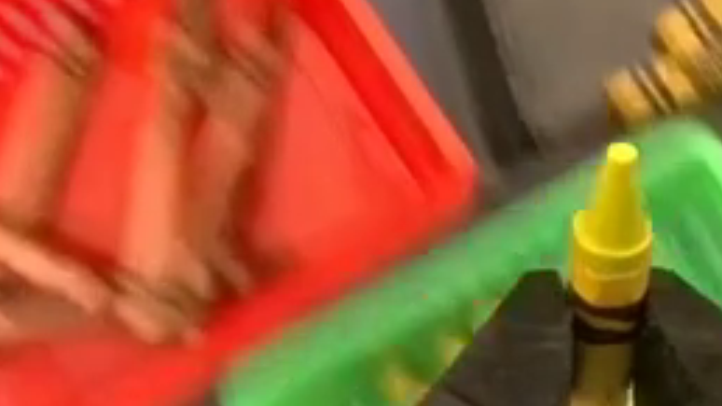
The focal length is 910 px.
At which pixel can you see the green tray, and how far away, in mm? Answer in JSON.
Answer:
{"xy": [317, 390], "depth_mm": 203}

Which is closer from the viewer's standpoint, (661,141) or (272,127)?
(661,141)

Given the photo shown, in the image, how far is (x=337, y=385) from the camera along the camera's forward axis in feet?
0.70

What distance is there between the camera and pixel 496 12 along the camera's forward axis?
0.771 ft

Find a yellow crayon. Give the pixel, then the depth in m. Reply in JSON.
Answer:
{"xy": [603, 317], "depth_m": 0.091}

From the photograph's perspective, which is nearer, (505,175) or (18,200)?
(505,175)

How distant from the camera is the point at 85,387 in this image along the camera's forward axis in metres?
0.25

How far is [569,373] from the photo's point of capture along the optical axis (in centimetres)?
7.6

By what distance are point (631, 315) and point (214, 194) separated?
15.8 centimetres

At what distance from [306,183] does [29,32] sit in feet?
0.26

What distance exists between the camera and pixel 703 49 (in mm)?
221

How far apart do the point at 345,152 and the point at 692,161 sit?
0.316 ft

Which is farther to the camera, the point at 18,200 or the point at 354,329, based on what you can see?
the point at 18,200

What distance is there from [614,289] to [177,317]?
154mm

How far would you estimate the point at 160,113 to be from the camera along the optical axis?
0.781 feet

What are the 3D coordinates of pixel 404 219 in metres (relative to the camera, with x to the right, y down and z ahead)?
(0.009, 0.003, 0.183)

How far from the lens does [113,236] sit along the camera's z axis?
25.1cm

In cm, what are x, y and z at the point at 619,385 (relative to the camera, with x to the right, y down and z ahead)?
(2.8, 2.0, 9.5)

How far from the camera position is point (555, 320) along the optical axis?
0.09 m
